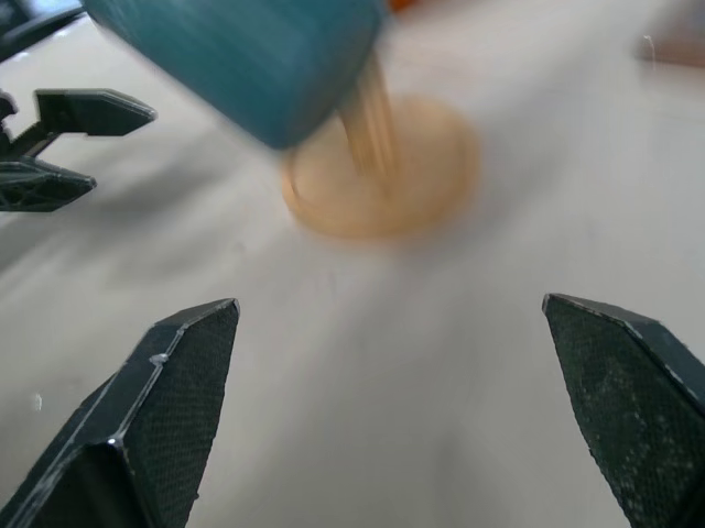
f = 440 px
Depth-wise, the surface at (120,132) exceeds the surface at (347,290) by 7.4cm.
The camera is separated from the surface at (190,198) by 28.8cm.
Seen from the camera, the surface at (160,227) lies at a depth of 27.7cm.
